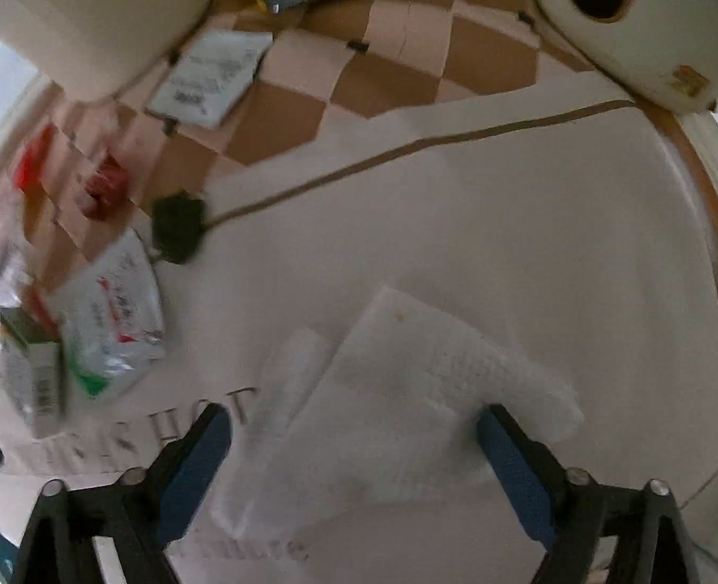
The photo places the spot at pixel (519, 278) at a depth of 4.4 inches.
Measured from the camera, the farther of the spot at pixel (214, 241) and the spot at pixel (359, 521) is the spot at pixel (214, 241).
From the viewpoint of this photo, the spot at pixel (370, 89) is 5.4 inches away.
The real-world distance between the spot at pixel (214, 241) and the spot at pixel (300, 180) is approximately 1.8 inches.
